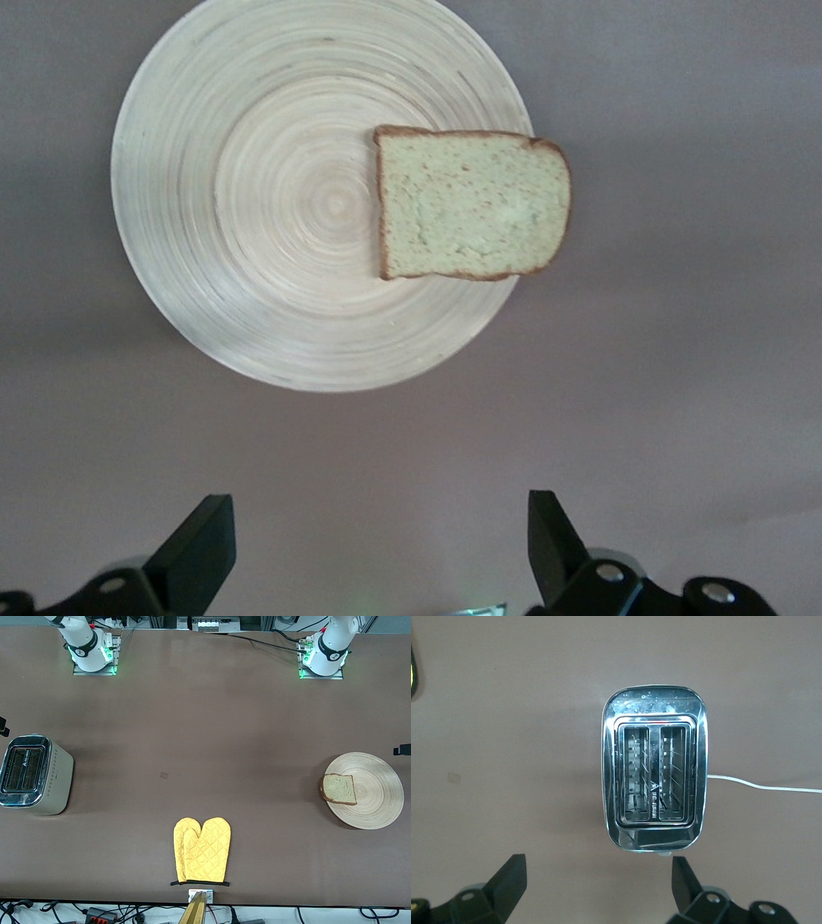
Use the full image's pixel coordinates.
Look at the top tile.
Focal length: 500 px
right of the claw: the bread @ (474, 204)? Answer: Yes.
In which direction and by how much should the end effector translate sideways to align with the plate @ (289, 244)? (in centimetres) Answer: Left 9 centimetres.
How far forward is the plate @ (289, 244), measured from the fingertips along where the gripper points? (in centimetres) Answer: Roughly 24 centimetres.
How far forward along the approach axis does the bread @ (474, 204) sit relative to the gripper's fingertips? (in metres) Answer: Roughly 0.22 metres.
